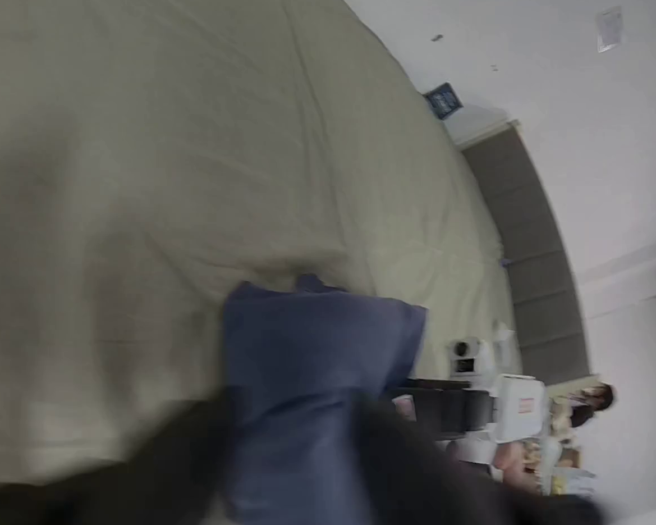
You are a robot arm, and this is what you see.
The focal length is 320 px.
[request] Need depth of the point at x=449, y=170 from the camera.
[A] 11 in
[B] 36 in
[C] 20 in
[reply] B
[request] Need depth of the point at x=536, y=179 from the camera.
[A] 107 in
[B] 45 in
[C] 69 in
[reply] B
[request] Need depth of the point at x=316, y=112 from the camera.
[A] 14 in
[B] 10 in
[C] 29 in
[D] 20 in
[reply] A
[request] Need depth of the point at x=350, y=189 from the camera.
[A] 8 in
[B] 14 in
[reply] B
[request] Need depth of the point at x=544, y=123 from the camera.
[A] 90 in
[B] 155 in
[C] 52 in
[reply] C
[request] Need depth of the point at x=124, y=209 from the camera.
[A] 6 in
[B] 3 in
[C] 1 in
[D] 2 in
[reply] A
